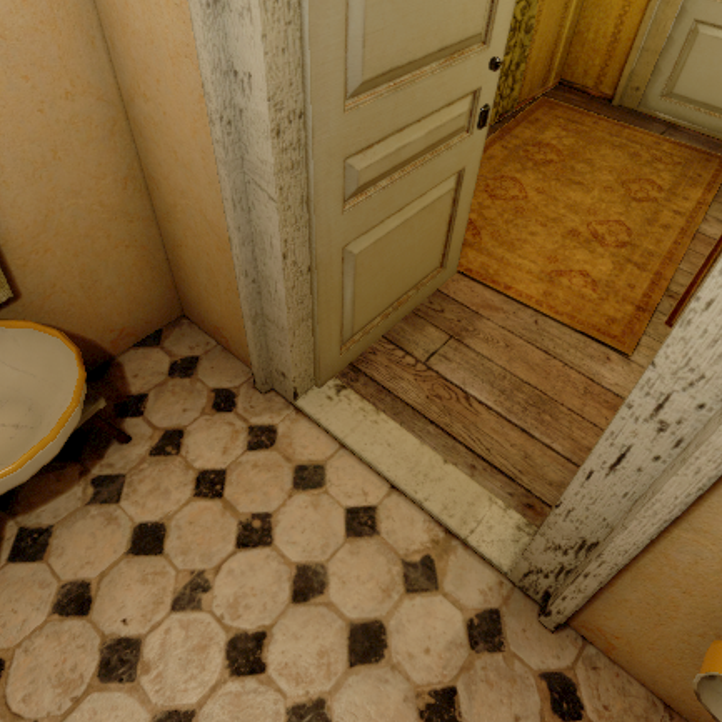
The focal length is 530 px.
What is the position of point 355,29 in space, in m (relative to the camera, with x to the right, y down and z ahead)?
(-0.01, -0.93, 1.41)

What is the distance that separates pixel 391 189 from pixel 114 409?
152 cm

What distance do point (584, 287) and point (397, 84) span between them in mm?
1812

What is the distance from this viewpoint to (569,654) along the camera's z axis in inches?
72.9

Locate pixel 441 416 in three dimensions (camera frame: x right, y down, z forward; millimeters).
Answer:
(364, 237, 2428)

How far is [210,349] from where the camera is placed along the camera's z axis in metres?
2.63

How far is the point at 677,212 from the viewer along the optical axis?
3516 mm

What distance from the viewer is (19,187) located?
182 cm

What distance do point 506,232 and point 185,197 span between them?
2.05 m

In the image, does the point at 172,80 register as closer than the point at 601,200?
Yes

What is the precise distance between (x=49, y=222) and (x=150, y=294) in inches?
24.2

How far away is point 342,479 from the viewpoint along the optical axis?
222 cm

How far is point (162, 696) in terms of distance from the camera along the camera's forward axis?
1756mm

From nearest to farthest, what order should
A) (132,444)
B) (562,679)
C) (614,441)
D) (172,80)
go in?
(614,441) → (172,80) → (562,679) → (132,444)

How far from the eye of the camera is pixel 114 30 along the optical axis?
1.67 meters

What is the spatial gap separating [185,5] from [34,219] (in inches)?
39.3

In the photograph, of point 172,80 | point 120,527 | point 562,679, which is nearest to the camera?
point 172,80

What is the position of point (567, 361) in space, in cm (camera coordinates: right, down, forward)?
(104, -1, 266)

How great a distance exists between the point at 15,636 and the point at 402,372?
1714 millimetres

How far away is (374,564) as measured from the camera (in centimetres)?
202

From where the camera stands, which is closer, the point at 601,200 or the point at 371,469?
the point at 371,469

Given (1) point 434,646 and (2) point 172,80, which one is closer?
(2) point 172,80

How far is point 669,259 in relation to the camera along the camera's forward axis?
318 centimetres
